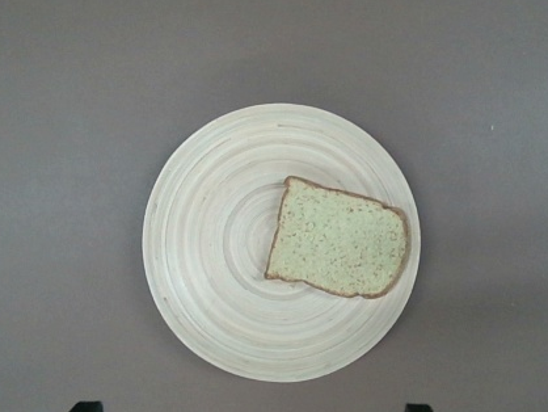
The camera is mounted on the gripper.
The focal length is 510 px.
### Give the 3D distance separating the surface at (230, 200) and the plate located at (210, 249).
~6 cm

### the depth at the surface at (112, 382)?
~59 cm

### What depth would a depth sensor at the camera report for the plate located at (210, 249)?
~58 cm

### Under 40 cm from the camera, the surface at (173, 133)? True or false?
False

